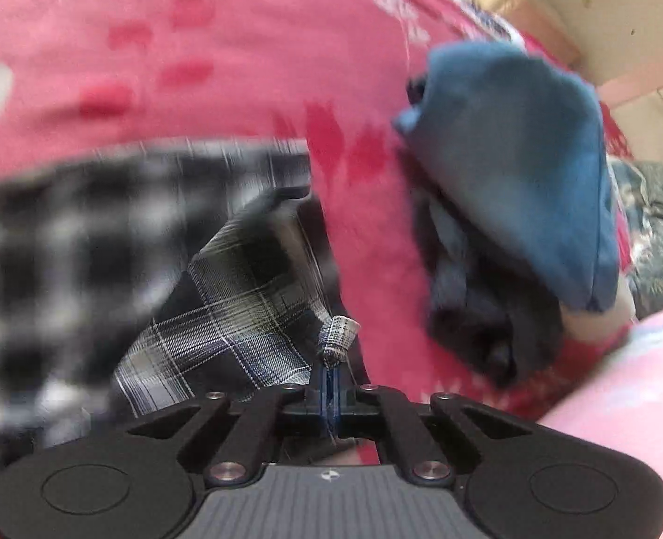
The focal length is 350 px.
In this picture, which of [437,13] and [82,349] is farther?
[437,13]

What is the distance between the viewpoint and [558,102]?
0.728ft

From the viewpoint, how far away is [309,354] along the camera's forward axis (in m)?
0.21

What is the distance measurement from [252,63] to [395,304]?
0.768ft

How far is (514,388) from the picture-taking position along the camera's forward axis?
0.27m

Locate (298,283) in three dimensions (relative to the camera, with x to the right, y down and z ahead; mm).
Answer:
(-20, 9, 216)

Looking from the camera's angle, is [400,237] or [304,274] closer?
[304,274]

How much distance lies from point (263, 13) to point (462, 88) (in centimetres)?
21.5

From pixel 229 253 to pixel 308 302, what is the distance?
2.26 inches

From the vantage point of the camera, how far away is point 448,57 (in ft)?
0.77

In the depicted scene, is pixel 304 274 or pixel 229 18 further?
pixel 229 18

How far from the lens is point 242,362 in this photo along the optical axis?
18.8 cm

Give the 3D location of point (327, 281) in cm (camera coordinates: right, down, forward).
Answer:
(-0.3, 0.8, 22.8)

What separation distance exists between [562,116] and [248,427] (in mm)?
309

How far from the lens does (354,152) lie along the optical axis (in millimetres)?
274

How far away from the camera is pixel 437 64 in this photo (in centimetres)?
23.7

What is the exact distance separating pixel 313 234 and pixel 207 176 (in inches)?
3.10

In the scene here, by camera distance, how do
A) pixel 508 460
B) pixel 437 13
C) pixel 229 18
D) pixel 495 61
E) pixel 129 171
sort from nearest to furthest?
pixel 508 460 < pixel 129 171 < pixel 495 61 < pixel 229 18 < pixel 437 13

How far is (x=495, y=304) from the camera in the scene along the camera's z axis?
0.25 m

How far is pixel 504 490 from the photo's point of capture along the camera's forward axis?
46mm

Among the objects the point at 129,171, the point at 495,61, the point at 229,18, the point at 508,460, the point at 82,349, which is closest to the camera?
the point at 508,460

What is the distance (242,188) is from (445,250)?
5.88 inches

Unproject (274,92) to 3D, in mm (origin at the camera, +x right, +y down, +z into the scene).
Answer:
(-47, -146, 259)
